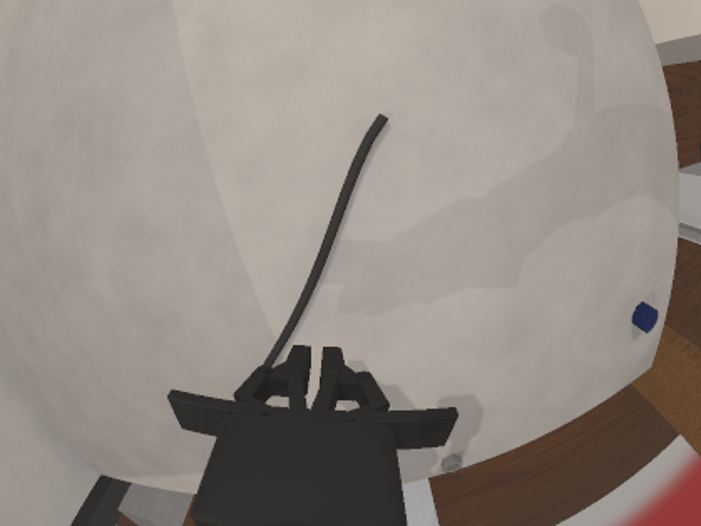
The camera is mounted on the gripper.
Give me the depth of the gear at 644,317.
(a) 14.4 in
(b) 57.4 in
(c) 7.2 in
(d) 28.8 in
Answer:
c
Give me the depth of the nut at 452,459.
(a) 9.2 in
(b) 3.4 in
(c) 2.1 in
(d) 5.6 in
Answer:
a
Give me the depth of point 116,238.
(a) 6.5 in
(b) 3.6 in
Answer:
a
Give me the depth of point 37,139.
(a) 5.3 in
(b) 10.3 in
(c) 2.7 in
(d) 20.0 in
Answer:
a
